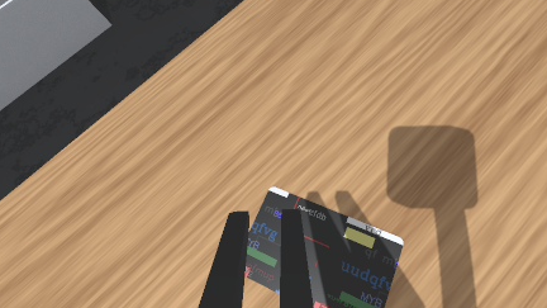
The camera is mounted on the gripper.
sideways offset the card vs gripper
(Unit: centimetres)
Answer:
3.4 centimeters right
sideways offset point (x=434, y=236) vs gripper
(Unit: centimetres)
Answer:
8.9 centimeters right
sideways offset point (x=186, y=237) vs gripper
(Unit: centimetres)
Answer:
5.6 centimeters left
sideways offset point (x=431, y=304) vs gripper
(Unit: centimetres)
Answer:
8.1 centimeters right
Given the gripper's current pointing direction, how far ahead of the fingertips is the card? (Unit: centimetres)
Answer:
4.1 centimeters
on the wrist cam picture how far up or down is the card from where the fingers aim
(Unit: centimetres)
Answer:
7.3 centimeters down
